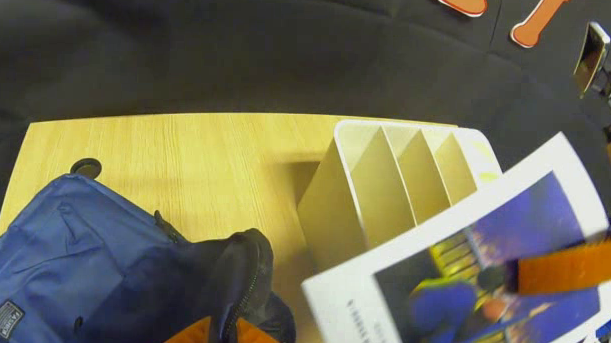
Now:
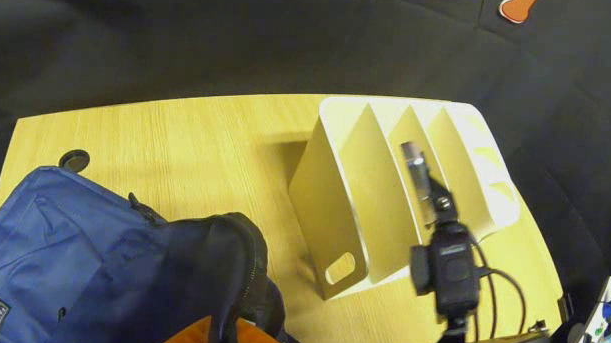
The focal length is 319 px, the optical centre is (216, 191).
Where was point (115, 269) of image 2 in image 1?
[136, 284]
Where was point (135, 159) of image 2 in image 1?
[147, 170]
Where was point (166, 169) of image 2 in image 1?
[177, 182]
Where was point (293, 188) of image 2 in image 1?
[302, 207]
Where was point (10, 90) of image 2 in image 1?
[26, 93]
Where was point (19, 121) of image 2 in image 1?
[31, 125]
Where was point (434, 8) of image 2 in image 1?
[448, 33]
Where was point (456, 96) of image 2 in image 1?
[462, 121]
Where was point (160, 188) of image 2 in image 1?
[171, 201]
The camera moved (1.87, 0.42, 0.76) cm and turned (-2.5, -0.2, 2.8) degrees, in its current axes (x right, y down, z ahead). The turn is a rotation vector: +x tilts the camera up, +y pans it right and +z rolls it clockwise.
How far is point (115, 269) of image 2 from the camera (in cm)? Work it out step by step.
Match in image 1: (136, 284)
Lens distortion: too large to triangulate
Depth by eye: about 31.0 cm
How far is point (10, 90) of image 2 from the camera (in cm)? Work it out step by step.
Match in image 1: (26, 93)
Lens distortion: too large to triangulate
Depth by eye: about 43.2 cm
